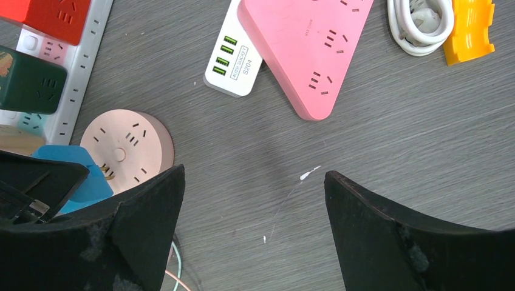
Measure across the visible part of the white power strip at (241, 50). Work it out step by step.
Real size ≈ 4.5 cm
Edge pixels: (217, 41), (260, 57)
Size in pixels = √((260 - 217)² + (57 - 41)²) = 46 px
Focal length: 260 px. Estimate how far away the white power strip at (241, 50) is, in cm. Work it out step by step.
Depth = focal length × real size / size in pixels = 260 × 4.5 / 46 = 25.4 cm
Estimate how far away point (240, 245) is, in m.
0.30
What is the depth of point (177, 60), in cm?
30.7
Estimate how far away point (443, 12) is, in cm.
22.7
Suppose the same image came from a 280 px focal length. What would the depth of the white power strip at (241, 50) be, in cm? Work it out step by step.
Depth = focal length × real size / size in pixels = 280 × 4.5 / 46 = 27.4 cm
